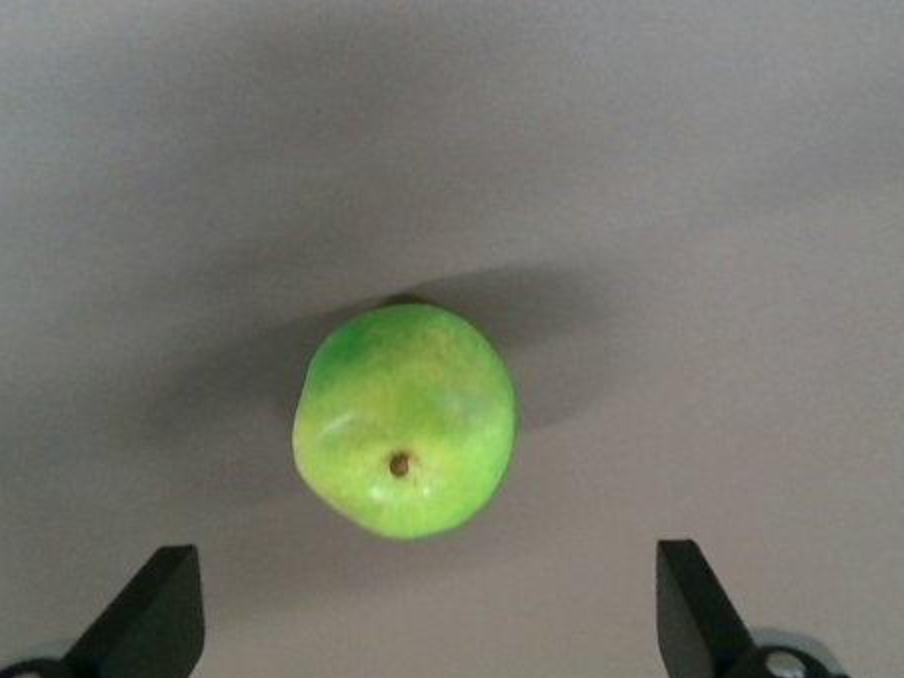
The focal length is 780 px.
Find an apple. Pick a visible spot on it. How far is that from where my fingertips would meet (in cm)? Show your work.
Where the fingertips would meet: at (429, 557), depth ≈ 16.4 cm
Apple: at (409, 417), depth ≈ 25.6 cm
Forward = object depth - fingertip depth = 25.6 - 16.4 = 9.2 cm
Right of the fingertips ≈ -1.3 cm
Down from the fingertips ≈ -1.3 cm
Distance = √(forward² + right² + down²) = √(9.2² + (-1.3)² + (-1.3)²) = 9.4 cm
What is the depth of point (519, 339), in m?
0.32
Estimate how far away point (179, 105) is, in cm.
27.3
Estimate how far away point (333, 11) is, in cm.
26.3
